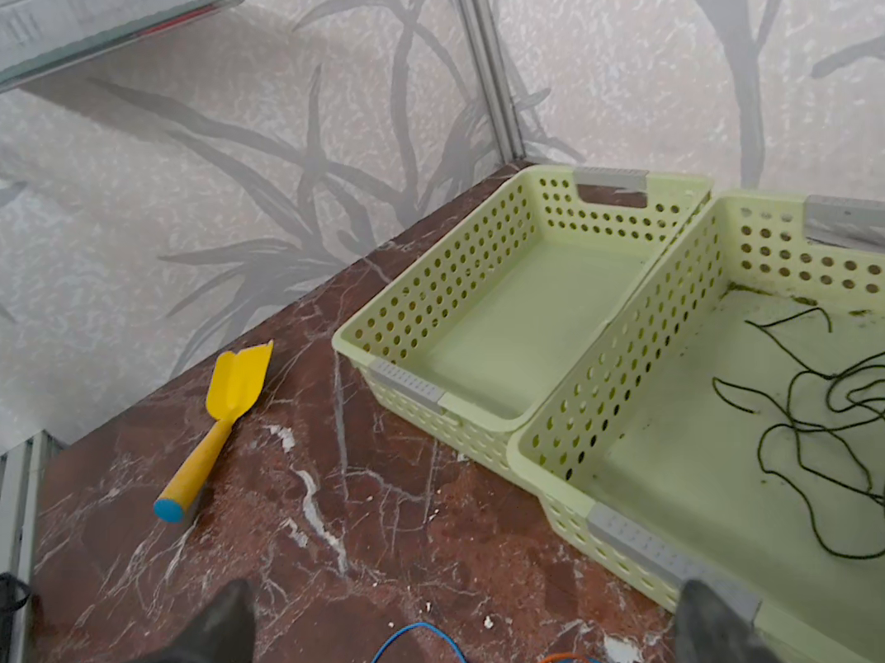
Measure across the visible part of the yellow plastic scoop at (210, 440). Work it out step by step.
Real size ~ 19.4 cm
Opposite edges: (175, 522), (251, 347)
Apparent size = sqrt((251 - 175)**2 + (522 - 347)**2) = 191 px
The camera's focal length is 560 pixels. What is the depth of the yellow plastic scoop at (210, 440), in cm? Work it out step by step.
Distance from the camera = focal length * real size / apparent size = 560 * 19.4 / 191 = 56.9 cm
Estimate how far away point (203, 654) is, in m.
0.08
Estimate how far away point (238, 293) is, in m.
0.75
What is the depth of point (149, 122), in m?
0.64
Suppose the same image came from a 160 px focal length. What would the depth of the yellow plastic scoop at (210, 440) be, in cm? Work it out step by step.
Distance from the camera = focal length * real size / apparent size = 160 * 19.4 / 191 = 16.3 cm
